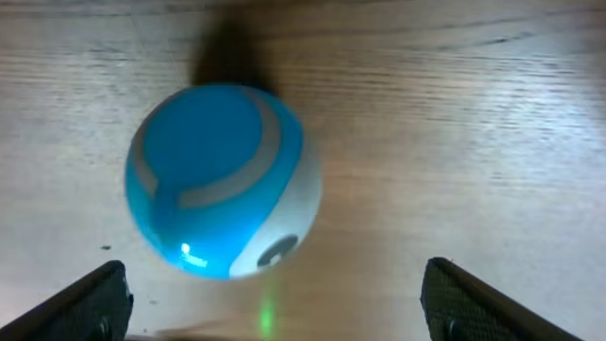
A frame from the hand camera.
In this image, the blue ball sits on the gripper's left.
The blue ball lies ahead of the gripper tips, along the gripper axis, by one centimetre.
